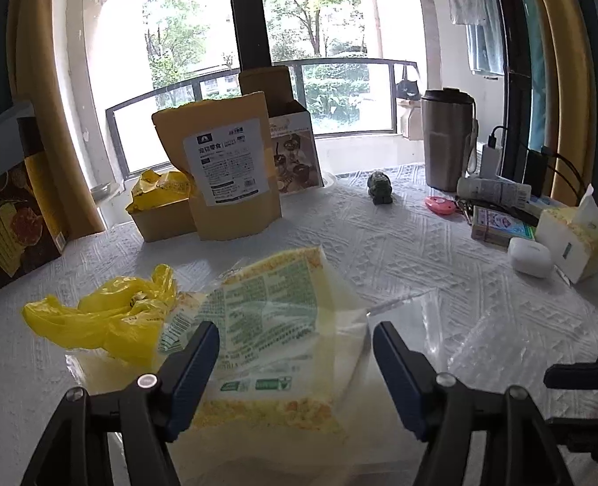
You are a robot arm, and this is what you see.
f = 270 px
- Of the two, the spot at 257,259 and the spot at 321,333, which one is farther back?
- The spot at 257,259 is the more distant one.
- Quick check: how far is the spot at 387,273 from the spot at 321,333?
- About 6.5 inches.
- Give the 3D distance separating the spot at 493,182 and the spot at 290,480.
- roughly 17.0 inches
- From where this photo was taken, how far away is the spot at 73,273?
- I'd estimate 13.1 inches.
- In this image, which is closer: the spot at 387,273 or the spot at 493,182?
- The spot at 387,273 is in front.
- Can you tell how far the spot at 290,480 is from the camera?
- The camera is 4.4 inches from the spot at 290,480.
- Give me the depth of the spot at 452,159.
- Looks like 14.6 inches.
